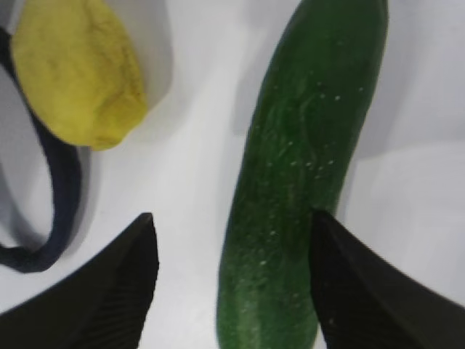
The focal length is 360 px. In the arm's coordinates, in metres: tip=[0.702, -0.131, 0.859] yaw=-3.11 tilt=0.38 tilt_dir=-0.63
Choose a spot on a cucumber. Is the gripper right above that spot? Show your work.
Cucumber: pixel (305, 168)
Spot straight below the gripper: (235, 230)
Error right in the image ≈ 0.023 m
Error up in the image ≈ 0.023 m
Image right, in the arm's axes = (cos(yaw), sin(yaw)) = (cos(-3.11), sin(-3.11)) = (-1.000, -0.032)
Image up, in the arm's axes = (-sin(yaw), cos(yaw)) = (0.032, -1.000)
Move = error right × image right + error up × image up = 0.023 × (-1.000, -0.032) + 0.023 × (0.032, -1.000) = (-0.022, -0.024) m
New position = tip + move = (0.702, -0.131) + (-0.022, -0.024) = (0.680, -0.155) m
Length of the move = √((-0.022)² + (-0.024)²) = 0.033 m
Lined up (within 0.02 m)? 0.033 ≥ 0.02, so no
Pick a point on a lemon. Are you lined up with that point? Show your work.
Lemon: pixel (76, 72)
Spot straight below the gripper: (235, 230)
Error right in the image ≈ -0.075 m
Error up in the image ≈ 0.056 m
Image right, in the arm's axes = (cos(yaw), sin(yaw)) = (cos(-3.11), sin(-3.11)) = (-1.000, -0.032)
Image up, in the arm's axes = (-sin(yaw), cos(yaw)) = (0.032, -1.000)
Move = error right × image right + error up × image up = -0.075 × (-1.000, -0.032) + 0.056 × (0.032, -1.000) = (0.077, -0.054) m
New position = tip + move = (0.702, -0.131) + (0.077, -0.054) = (0.779, -0.185) m
Length of the move = √(0.077² + (-0.054)²) = 0.094 m
Lined up (within 0.02 m)? 0.094 ≥ 0.02, so no
